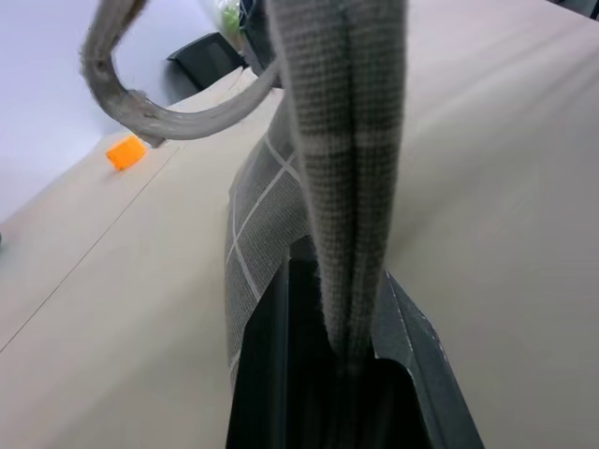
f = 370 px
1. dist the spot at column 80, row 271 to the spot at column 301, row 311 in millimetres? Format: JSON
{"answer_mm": 339}
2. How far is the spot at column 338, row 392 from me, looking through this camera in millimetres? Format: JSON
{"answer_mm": 60}
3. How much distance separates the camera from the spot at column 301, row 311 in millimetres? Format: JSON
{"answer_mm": 63}
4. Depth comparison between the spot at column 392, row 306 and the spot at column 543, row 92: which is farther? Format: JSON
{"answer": "spot at column 543, row 92"}
